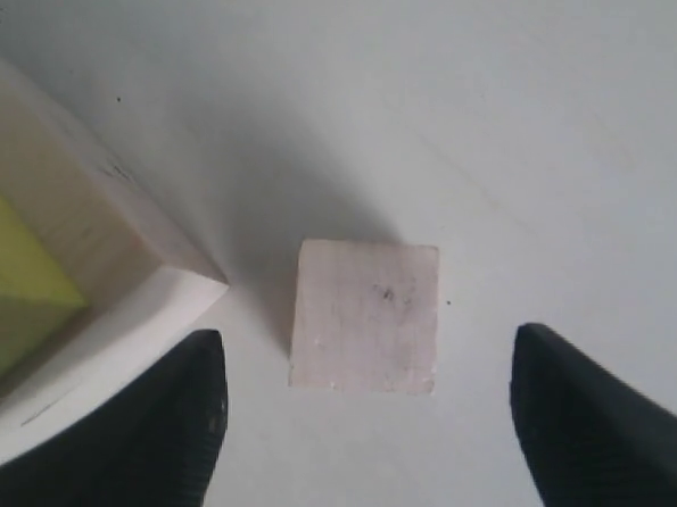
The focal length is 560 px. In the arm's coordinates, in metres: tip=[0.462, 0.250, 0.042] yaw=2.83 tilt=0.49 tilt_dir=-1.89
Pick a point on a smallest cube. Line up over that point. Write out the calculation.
Smallest cube: at (365, 316)
Spot straight below the gripper: (365, 354)
Offset right in the image: about 0.000 m
Offset up in the image: about 0.009 m
Image right, in the arm's axes = (cos(yaw), sin(yaw)) = (cos(2.83), sin(2.83)) = (-0.952, 0.307)
Image up, in the arm's axes = (-sin(yaw), cos(yaw)) = (-0.307, -0.952)
Move = offset right * image right + offset up * image up = 0.000 * (-0.952, 0.307) + 0.009 * (-0.307, -0.952) = (-0.003, -0.009) m
Goal = tip + move = (0.462, 0.250) + (-0.003, -0.009) = (0.459, 0.241) m
Length of the move = sqrt((-0.003)^2 + (-0.009)^2) = 0.009 m
Lined up to begin with (within 0.02 m)? 0.009 < 0.02, so yes
